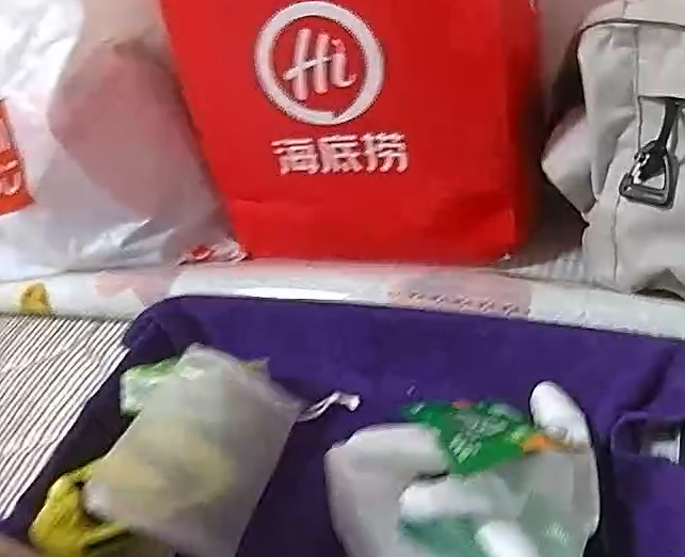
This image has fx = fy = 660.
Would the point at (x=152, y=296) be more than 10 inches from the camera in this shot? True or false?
true
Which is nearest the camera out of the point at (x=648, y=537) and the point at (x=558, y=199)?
point at (x=648, y=537)
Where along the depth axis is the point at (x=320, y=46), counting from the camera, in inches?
15.6
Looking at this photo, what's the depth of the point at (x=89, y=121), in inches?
18.0
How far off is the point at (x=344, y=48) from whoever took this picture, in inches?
15.4
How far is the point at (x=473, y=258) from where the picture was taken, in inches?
17.6
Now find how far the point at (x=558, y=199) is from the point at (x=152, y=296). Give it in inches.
11.8
